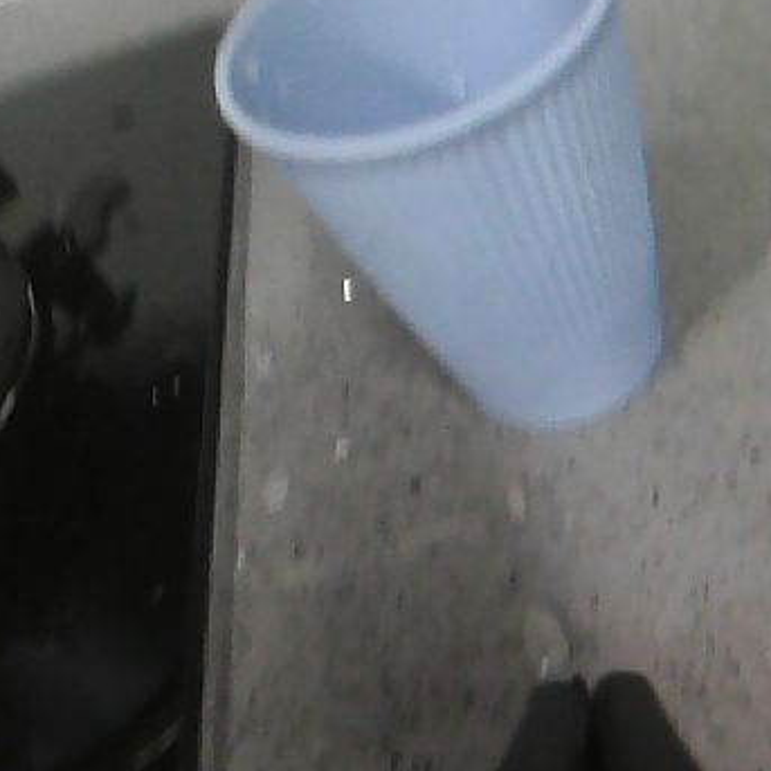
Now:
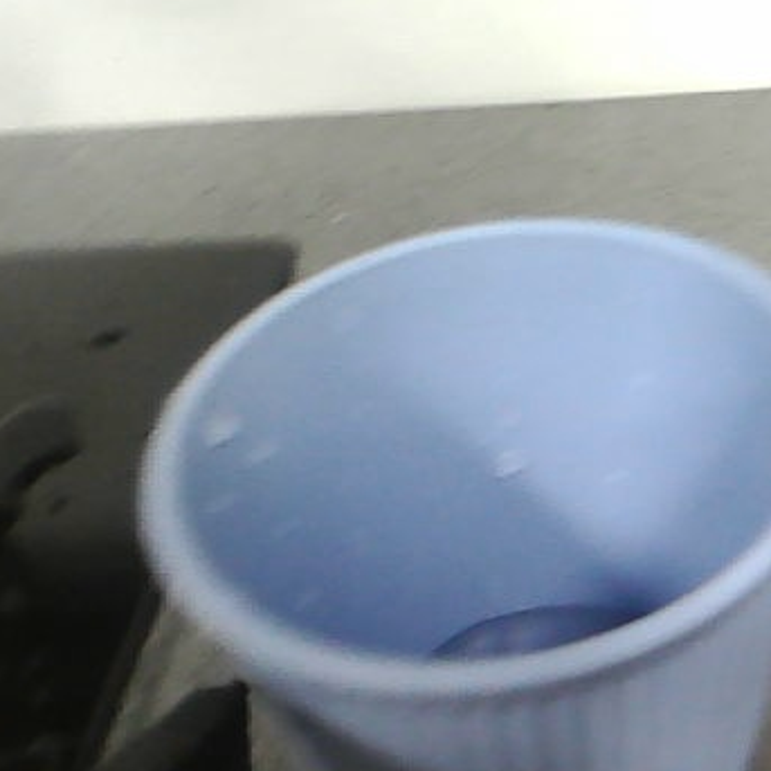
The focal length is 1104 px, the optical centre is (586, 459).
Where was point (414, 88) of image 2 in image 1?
out of view
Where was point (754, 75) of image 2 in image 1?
out of view
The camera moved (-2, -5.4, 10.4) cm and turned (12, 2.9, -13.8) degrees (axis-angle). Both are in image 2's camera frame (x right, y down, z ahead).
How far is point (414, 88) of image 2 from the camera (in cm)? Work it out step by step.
In image 1: out of view, so can't triangulate
Estimated depth ≈ 43.4 cm
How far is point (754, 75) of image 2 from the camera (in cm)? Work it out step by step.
In image 1: out of view, so can't triangulate
Estimated depth ≈ 43.7 cm
